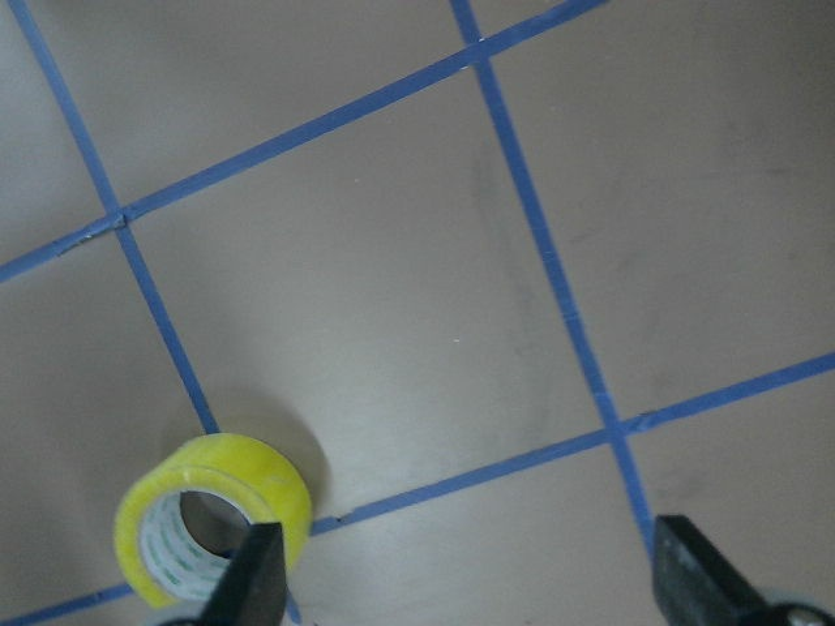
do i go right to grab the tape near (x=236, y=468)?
No.
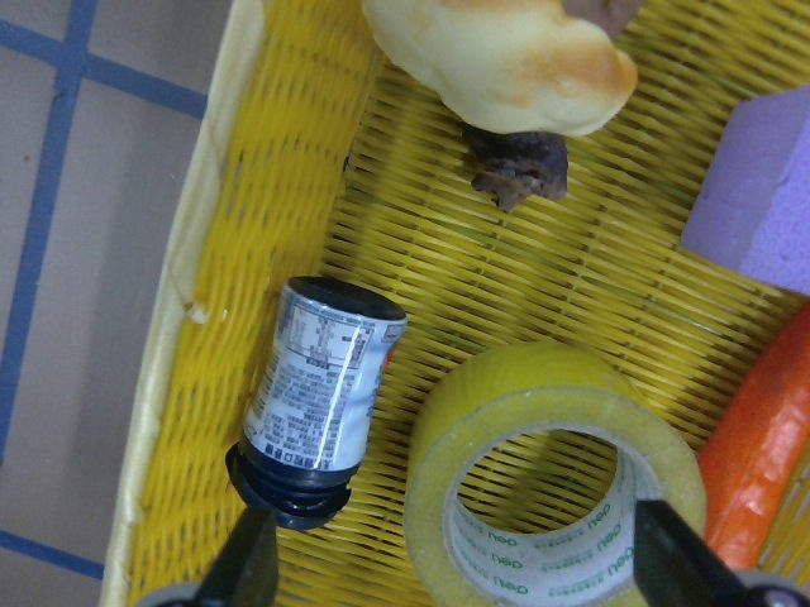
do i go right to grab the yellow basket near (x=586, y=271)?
Yes.
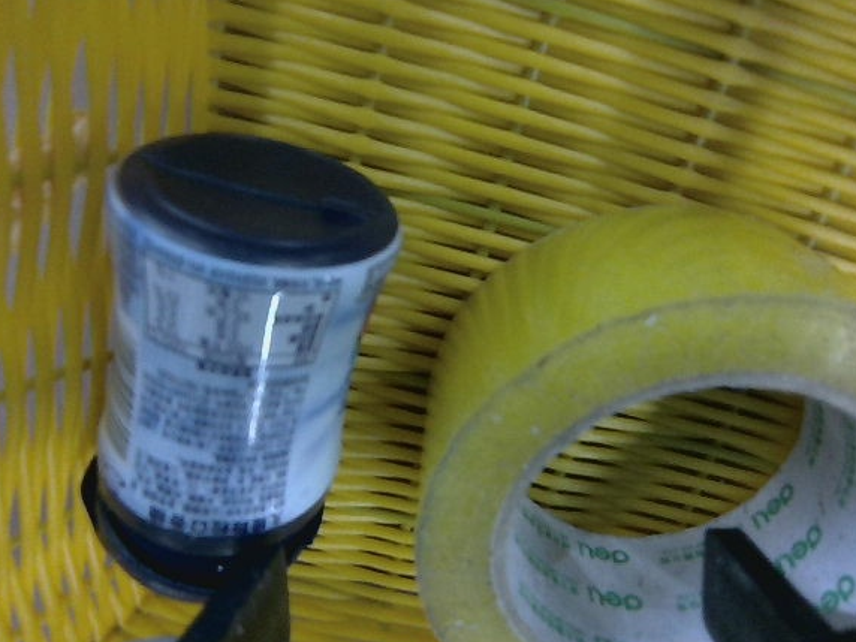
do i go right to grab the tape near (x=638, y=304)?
Yes.
